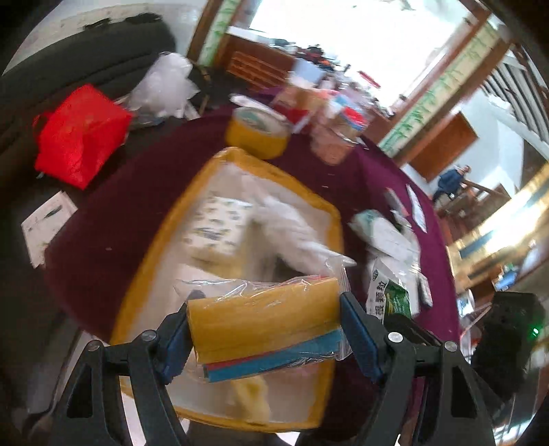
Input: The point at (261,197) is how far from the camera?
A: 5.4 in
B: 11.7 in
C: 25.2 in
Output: B
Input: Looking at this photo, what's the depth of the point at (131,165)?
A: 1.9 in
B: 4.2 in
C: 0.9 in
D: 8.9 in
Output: D
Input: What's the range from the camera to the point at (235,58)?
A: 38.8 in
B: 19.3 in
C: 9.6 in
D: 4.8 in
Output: A
